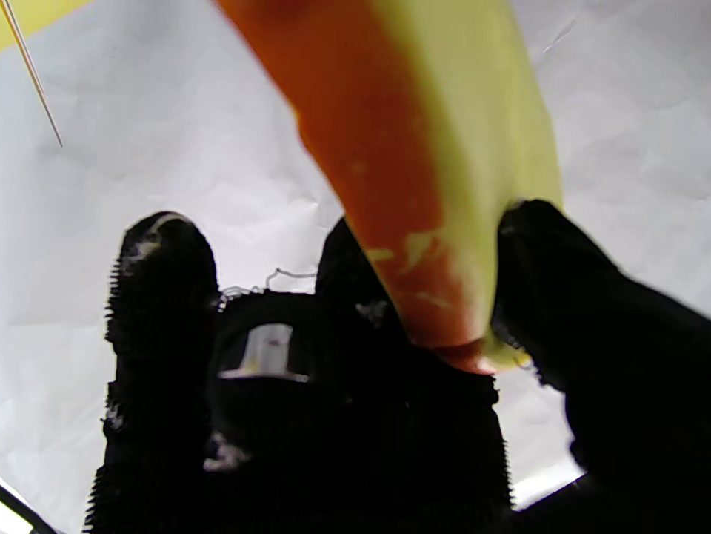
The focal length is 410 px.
What is the depth value of the spot at [192, 118]?
Options: 62.9 cm | 36.2 cm | 12.0 cm | 20.8 cm
=> 62.9 cm
Where along the depth axis is the spot at [29, 37], counting from the camera?
Options: 54.4 cm | 81.8 cm | 36.2 cm
=> 54.4 cm
Tell me the distance from the viewpoint to the spot at [16, 249].
Options: 58.0 cm | 35.0 cm
=> 58.0 cm
Of the spot at [305, 262] and the spot at [110, 229], which sits deeper in the scene?
Options: the spot at [110, 229] | the spot at [305, 262]
=> the spot at [305, 262]
